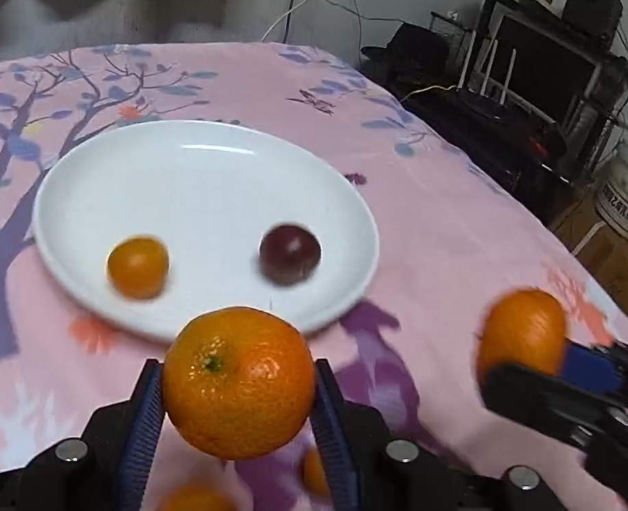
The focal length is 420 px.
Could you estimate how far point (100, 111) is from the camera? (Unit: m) 0.400
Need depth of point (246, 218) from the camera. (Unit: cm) 33.8
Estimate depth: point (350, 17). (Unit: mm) 1228
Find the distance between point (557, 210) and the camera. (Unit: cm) 108.1
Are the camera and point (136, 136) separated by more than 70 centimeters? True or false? false
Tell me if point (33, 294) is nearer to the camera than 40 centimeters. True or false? true
